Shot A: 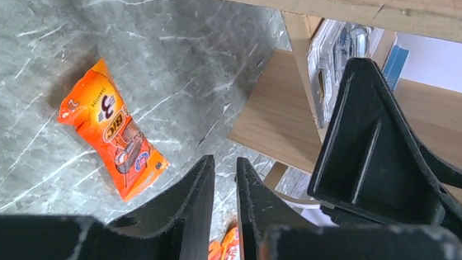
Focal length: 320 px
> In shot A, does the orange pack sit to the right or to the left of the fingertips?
left
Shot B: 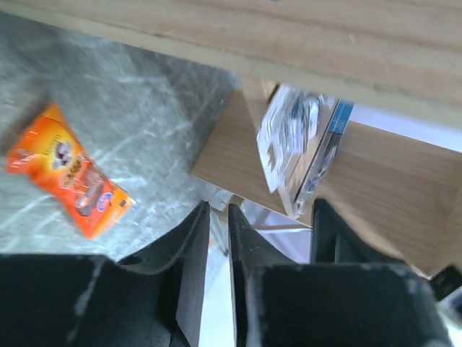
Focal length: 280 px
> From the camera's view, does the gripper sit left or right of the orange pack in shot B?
right
